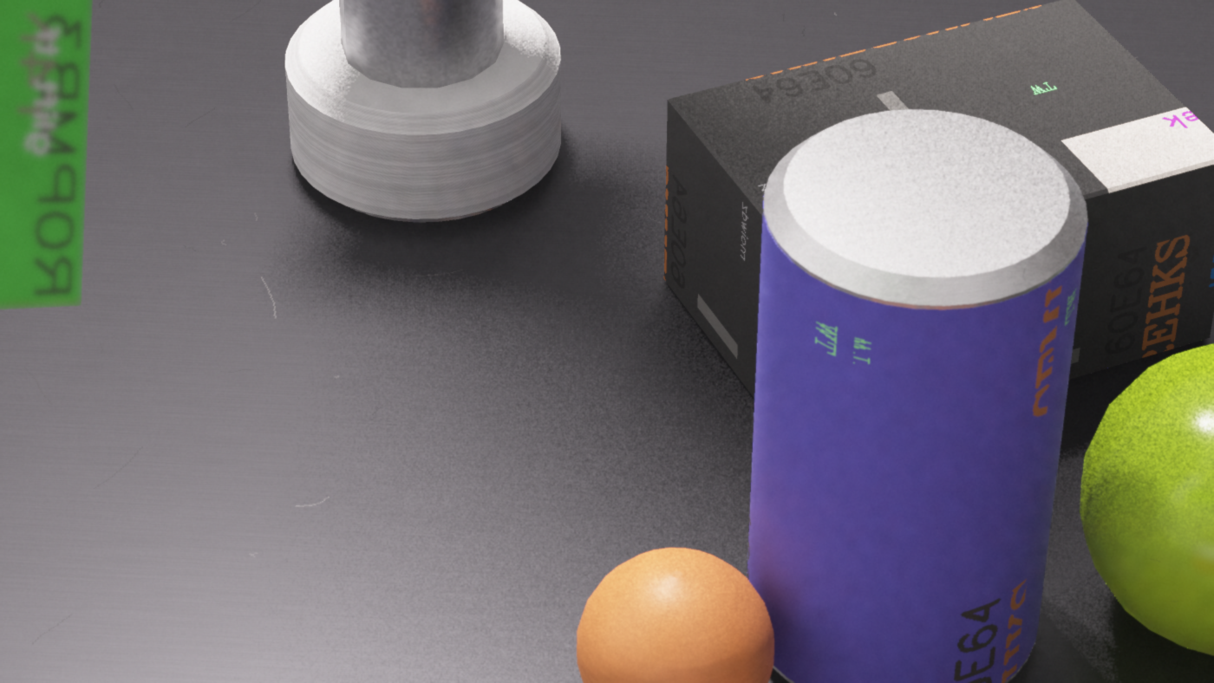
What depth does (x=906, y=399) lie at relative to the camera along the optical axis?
64.1cm

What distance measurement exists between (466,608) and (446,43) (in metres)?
0.17

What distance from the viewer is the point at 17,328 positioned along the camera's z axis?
809mm

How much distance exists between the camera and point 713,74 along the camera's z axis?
900mm

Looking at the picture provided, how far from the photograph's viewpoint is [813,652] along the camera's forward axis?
2.277 feet

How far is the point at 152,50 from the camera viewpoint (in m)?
0.91

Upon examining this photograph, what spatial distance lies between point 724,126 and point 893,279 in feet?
0.52

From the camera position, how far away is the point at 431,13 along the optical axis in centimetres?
81.8

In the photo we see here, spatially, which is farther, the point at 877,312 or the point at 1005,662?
the point at 1005,662

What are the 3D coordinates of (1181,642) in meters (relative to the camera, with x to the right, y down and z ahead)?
(0.126, 0.066, 0.701)

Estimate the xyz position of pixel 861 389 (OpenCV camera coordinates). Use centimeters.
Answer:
(5.1, 1.0, 64.3)

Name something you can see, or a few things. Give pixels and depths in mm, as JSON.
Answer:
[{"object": "can", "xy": [910, 397], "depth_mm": 641}]

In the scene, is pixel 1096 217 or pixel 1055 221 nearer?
pixel 1055 221

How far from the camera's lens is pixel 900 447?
650mm

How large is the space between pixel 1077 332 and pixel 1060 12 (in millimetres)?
90

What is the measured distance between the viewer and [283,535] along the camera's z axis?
74.9 cm

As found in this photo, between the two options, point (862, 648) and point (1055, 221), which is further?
point (862, 648)
